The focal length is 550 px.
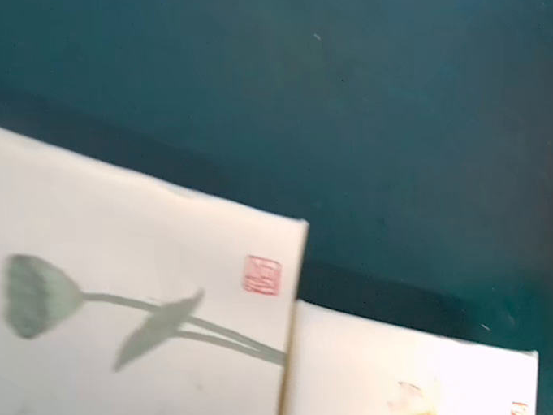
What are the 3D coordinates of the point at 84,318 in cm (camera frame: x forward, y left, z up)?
(13.0, 3.9, -2.3)

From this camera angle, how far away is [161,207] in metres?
0.14

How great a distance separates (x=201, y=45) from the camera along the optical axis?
0.19 m

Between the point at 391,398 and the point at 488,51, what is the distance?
15.4 centimetres

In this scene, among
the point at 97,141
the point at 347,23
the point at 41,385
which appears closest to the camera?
the point at 41,385

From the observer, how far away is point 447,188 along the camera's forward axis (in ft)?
0.69

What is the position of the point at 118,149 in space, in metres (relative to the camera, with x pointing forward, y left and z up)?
(0.179, 0.042, 0.013)

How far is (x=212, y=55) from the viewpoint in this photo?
0.19 m

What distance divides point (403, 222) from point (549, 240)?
74 millimetres

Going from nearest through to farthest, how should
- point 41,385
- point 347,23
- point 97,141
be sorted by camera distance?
point 41,385 < point 97,141 < point 347,23

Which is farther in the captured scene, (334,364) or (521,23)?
(521,23)

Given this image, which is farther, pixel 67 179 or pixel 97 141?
pixel 97 141

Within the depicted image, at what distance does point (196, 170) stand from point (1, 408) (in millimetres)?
84

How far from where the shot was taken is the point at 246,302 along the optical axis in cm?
14.1

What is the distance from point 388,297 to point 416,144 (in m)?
0.06

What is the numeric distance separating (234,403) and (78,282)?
41 mm

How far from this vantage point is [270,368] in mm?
139

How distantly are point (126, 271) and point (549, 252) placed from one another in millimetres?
171

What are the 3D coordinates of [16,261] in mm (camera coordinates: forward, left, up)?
(130, 50, -12)

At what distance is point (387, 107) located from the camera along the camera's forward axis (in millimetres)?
210

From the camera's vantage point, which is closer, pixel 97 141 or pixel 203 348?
pixel 203 348

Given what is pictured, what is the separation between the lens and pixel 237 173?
0.615 ft

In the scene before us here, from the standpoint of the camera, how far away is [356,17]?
0.21m
